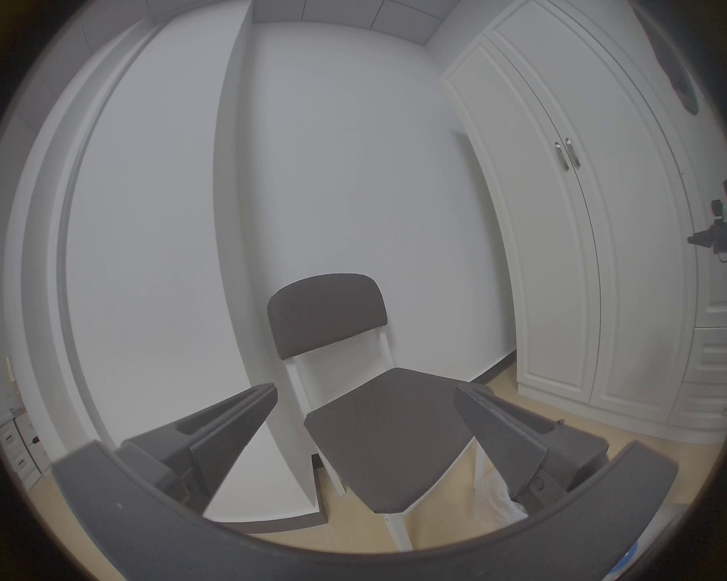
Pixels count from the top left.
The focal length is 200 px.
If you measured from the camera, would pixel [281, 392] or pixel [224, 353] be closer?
pixel [224, 353]
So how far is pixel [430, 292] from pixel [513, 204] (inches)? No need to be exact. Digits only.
22
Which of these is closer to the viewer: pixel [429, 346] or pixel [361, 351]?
pixel [361, 351]
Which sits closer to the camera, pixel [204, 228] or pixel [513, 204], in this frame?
pixel [204, 228]
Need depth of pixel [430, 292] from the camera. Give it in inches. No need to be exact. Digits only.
35
